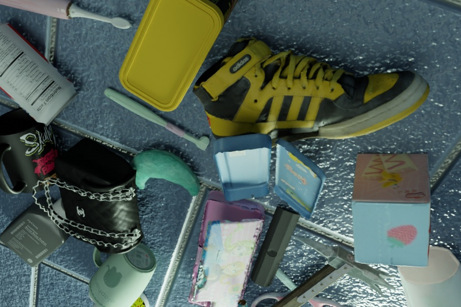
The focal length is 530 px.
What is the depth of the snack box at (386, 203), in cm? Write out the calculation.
Edges: (391, 153), (391, 265)
Physical size parallel to the image plane ≈ 12.8 cm
Apparent size = 265 − 153 = 112 px
Distance from the camera = focal length × physical size ÷ apparent size = 530 × 12.8 ÷ 112 = 60.6 cm
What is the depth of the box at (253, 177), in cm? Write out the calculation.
Edges: (213, 156), (325, 180)
Physical size parallel to the image plane ≈ 13.1 cm
Apparent size = √((325 − 213)² + (180 − 156)²) = 115 px
Distance from the camera = focal length × physical size ÷ apparent size = 530 × 13.1 ÷ 115 = 60.4 cm
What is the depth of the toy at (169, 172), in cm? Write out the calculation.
Edges: (133, 167), (196, 175)
Physical size parallel to the image plane ≈ 8.9 cm
Apparent size = √((196 − 133)² + (175 − 167)²) = 64 px
Distance from the camera = focal length × physical size ÷ apparent size = 530 × 8.9 ÷ 64 = 73.7 cm
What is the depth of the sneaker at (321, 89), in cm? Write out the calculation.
Edges: (194, 84), (428, 93)
Physical size parallel to the image plane ≈ 24.7 cm
Apparent size = √((428 − 194)² + (93 − 84)²) = 234 px
Distance from the camera = focal length × physical size ÷ apparent size = 530 × 24.7 ÷ 234 = 55.9 cm
